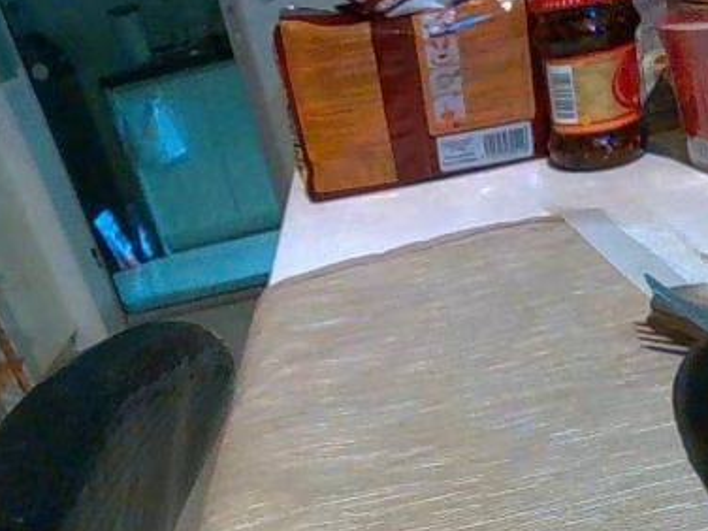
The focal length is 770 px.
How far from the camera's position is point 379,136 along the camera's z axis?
0.517 metres

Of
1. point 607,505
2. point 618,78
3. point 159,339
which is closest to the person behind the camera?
point 159,339

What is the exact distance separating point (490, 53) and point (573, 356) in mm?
268

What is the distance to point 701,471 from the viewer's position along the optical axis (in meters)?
0.096

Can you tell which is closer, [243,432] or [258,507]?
[258,507]

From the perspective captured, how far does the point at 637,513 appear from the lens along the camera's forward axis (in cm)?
19.9

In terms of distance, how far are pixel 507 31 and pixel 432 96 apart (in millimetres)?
62

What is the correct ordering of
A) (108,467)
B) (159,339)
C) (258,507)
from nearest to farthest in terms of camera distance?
(108,467)
(159,339)
(258,507)

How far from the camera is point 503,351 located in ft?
0.963

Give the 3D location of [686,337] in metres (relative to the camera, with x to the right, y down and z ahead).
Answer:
(0.117, 0.026, 0.265)

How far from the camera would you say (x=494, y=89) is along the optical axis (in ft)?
1.630

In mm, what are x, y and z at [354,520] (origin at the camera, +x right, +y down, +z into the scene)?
(0, 75, 225)

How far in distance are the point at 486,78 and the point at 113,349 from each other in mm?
441

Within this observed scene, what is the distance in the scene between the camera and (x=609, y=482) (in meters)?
0.213

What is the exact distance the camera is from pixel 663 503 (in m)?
0.200

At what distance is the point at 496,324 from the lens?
0.314 m

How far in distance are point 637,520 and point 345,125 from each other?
1.203 ft

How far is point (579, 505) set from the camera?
0.207 meters

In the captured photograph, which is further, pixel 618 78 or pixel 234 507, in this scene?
pixel 618 78

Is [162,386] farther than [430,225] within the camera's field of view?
No

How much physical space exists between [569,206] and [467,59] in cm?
12.5

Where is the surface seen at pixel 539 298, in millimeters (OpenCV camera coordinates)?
(79, 14, 327)

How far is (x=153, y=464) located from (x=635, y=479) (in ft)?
0.552
